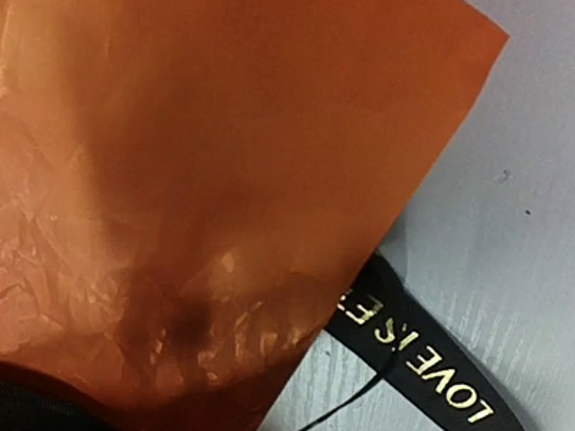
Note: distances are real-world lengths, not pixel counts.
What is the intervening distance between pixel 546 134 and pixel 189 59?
0.306 ft

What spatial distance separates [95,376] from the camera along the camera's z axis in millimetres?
126

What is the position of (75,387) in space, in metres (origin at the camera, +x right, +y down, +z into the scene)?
(-0.061, 0.048, 0.127)

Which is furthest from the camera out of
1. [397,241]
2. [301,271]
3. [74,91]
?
[397,241]

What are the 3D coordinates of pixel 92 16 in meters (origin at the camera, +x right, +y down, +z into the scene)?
(-0.036, -0.037, 0.082)

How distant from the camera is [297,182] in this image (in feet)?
0.340

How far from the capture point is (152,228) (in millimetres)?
107

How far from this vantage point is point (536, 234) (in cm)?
12.8

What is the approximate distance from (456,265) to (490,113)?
0.044 meters

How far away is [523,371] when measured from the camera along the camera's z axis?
0.460 feet

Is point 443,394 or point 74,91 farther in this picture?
point 443,394

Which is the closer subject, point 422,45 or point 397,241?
point 422,45

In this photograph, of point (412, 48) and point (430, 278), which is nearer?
point (412, 48)

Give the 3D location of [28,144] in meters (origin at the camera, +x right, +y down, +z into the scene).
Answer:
(-0.054, -0.015, 0.093)

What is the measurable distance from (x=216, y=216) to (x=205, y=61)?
0.111 feet

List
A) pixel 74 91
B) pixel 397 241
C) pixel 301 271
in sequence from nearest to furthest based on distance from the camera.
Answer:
pixel 74 91, pixel 301 271, pixel 397 241

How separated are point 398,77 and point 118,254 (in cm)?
7.2

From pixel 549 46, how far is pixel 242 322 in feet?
0.350

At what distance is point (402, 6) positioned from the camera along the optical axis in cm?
8.8

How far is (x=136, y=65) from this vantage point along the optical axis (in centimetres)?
8.9

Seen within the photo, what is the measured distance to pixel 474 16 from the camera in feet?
0.294

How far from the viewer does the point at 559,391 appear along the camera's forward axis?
14.0 centimetres
